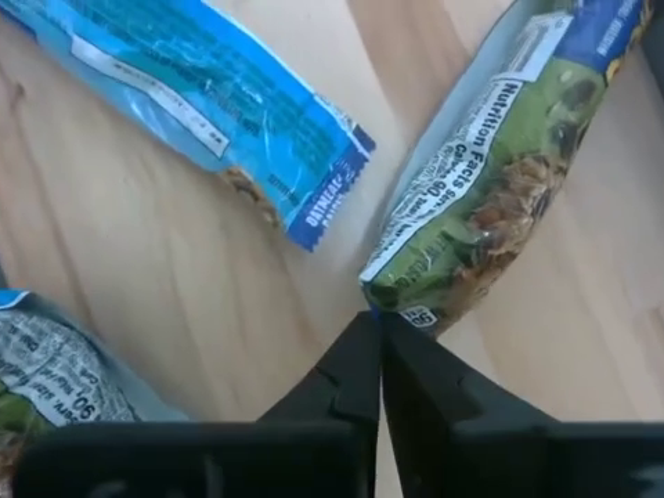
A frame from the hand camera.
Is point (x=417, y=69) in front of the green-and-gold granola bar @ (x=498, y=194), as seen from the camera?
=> No
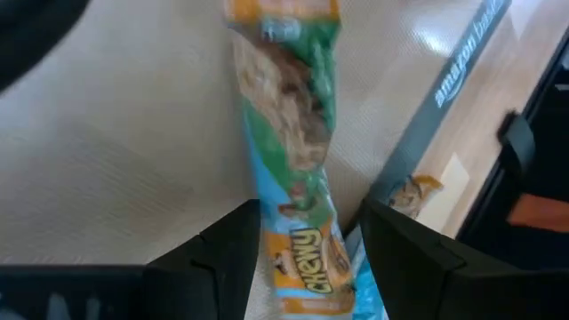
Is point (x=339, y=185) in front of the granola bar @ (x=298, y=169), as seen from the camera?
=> No
